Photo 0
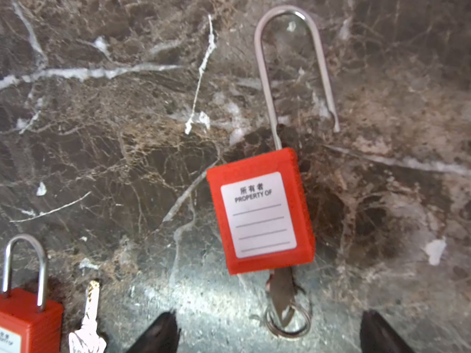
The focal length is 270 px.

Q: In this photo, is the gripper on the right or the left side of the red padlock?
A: right
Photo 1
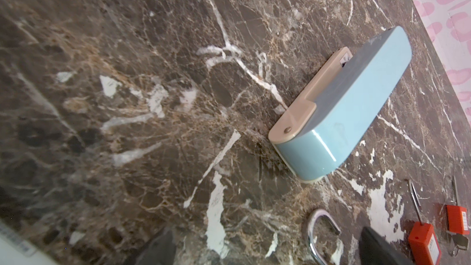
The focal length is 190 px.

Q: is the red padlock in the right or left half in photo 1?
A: right
